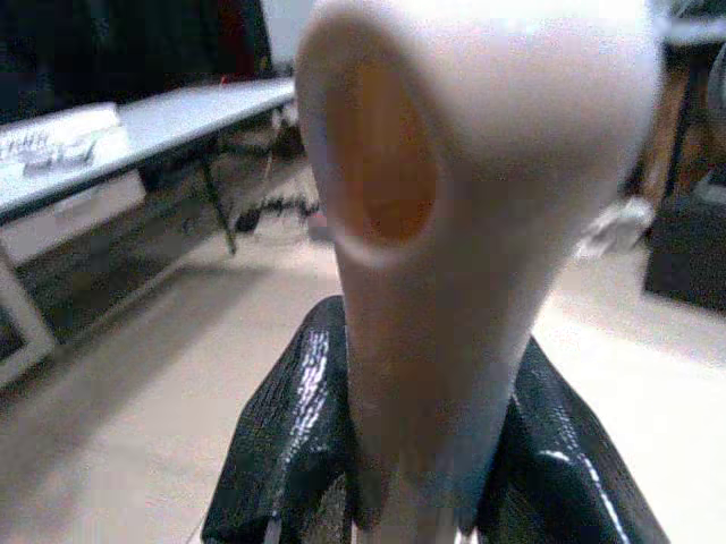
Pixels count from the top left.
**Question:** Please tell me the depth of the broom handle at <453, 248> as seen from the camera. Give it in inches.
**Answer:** Looks like 2.1 in.

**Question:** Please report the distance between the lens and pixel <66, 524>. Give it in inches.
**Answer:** It's about 34.7 in away.

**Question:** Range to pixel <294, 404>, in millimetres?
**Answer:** 60 mm from the camera.

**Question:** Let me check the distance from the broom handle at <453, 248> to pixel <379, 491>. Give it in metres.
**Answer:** Straight line: 0.034 m.

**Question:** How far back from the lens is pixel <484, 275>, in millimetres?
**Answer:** 56 mm or so.

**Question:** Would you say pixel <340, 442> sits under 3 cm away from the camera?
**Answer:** No

